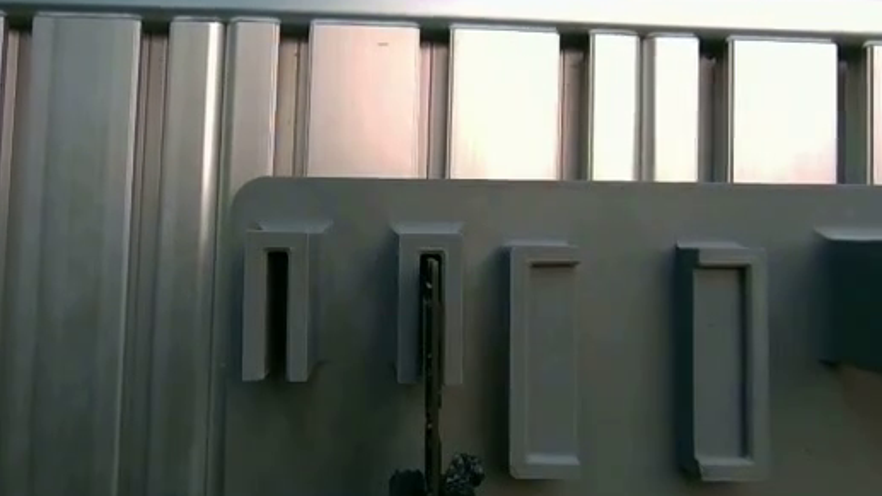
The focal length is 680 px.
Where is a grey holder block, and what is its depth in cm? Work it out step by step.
Pixel: (722, 294)
Edge pixels: (722, 244), (722, 481)
Size in the image = 481 - 244 = 237 px
Physical size: about 5.9 cm
Distance from the camera = focal length * physical size / size in the image = 680 * 5.9 / 237 = 16.9 cm
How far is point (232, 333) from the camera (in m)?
0.182
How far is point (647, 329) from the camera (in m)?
0.180
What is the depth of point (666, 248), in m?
0.181
